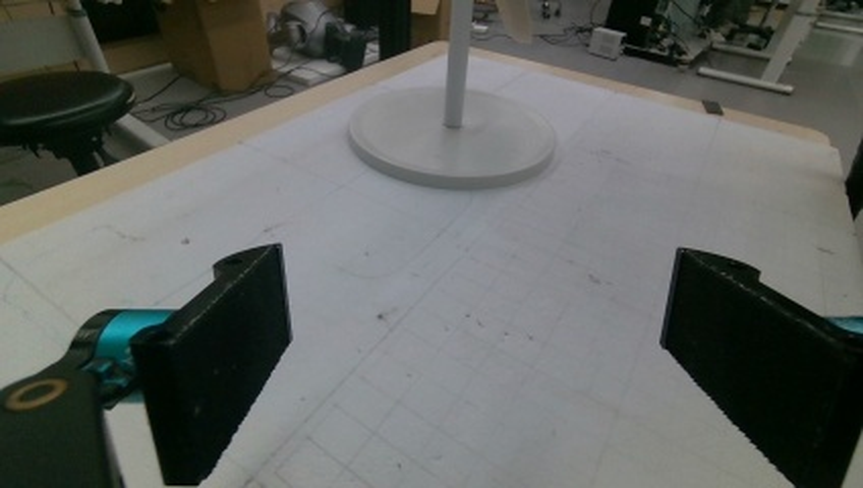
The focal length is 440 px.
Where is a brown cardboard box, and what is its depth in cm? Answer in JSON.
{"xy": [214, 35], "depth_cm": 190.5}
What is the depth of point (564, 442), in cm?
21.2
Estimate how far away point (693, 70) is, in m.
2.775
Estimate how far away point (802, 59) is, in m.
3.138
